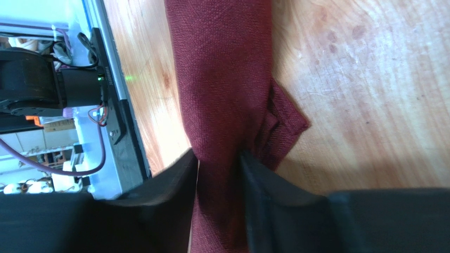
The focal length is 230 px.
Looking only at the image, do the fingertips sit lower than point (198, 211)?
no

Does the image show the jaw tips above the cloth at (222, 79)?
no

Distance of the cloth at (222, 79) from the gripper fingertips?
5.3 centimeters

